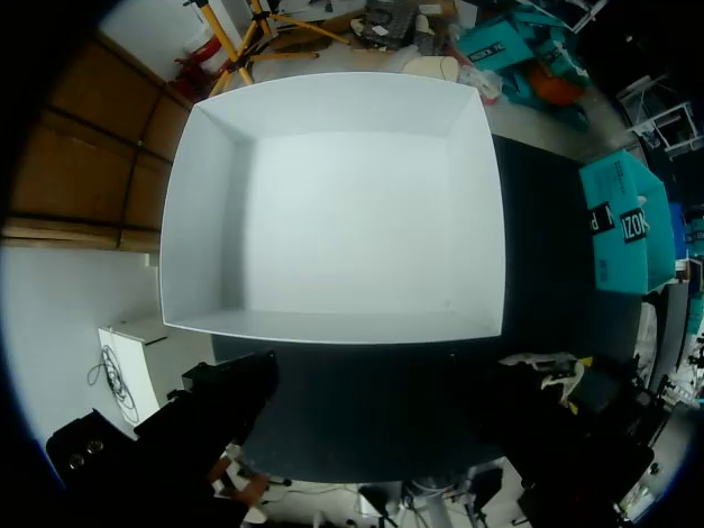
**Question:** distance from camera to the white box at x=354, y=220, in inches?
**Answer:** 13.5 in

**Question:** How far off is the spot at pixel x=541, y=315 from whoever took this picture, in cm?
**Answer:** 32.8 cm

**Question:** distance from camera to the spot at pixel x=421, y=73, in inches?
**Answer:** 36.9 in

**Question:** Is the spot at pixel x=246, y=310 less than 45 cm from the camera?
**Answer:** yes

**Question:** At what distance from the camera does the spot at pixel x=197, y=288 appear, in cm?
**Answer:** 28.4 cm

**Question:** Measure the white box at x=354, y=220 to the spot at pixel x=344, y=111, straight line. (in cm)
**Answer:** 16.5 cm

